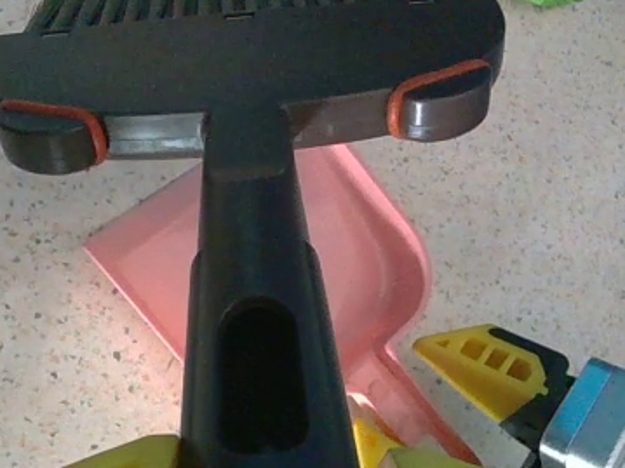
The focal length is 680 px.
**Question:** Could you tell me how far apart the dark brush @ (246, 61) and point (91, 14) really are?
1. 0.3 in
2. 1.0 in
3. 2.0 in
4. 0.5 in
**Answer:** 3. 2.0 in

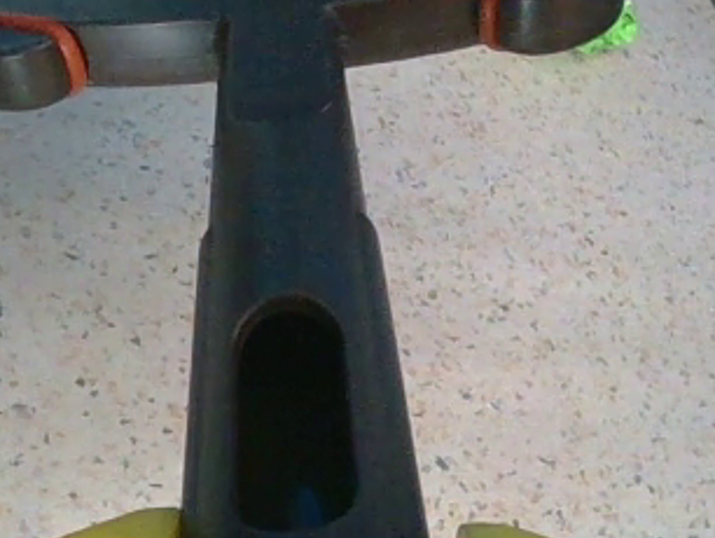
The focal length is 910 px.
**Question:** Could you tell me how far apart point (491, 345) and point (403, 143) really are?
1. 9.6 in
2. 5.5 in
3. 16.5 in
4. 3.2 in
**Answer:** 4. 3.2 in

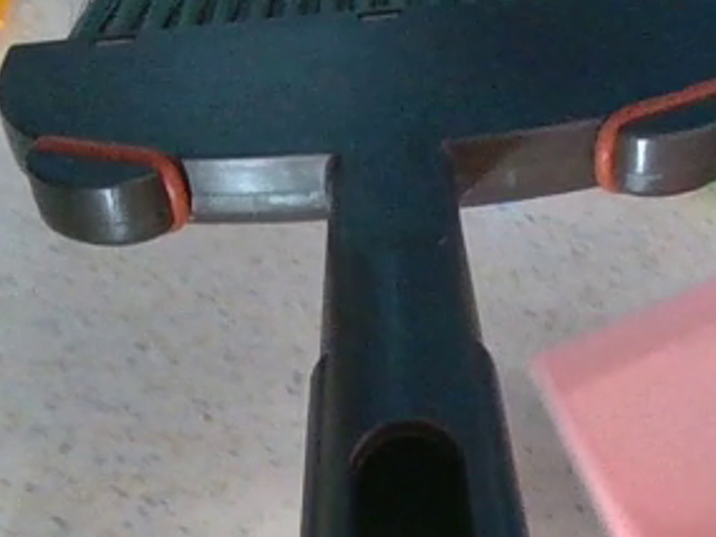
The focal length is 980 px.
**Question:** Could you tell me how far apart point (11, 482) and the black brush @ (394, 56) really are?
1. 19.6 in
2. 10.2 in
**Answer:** 2. 10.2 in

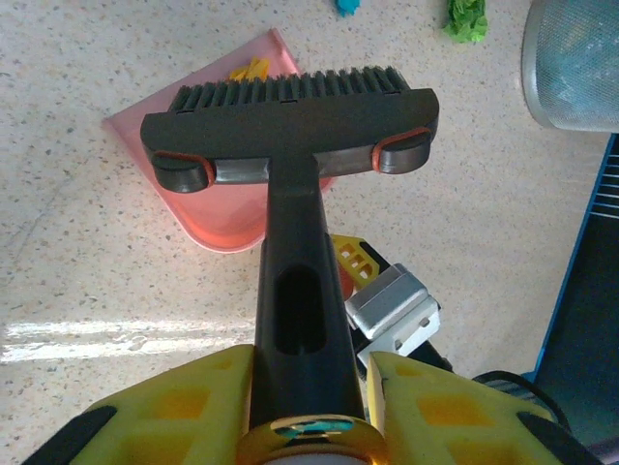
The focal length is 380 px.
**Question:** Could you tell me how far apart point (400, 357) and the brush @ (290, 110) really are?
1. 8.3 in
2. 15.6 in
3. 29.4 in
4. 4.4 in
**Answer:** 4. 4.4 in

